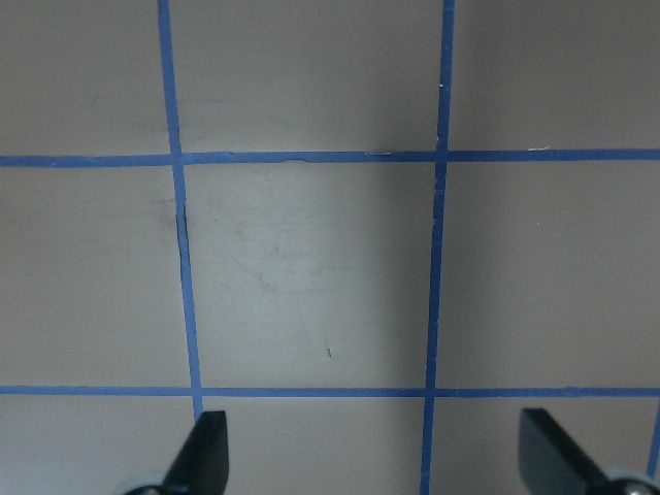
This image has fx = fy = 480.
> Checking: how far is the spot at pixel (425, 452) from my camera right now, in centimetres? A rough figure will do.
approximately 51 centimetres
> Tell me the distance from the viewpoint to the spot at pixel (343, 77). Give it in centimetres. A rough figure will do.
approximately 41 centimetres
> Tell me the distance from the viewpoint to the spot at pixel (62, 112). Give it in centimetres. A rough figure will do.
approximately 43 centimetres
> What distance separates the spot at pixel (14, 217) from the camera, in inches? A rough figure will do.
approximately 18 inches
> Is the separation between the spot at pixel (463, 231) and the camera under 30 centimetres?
nope
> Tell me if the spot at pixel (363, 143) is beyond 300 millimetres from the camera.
yep
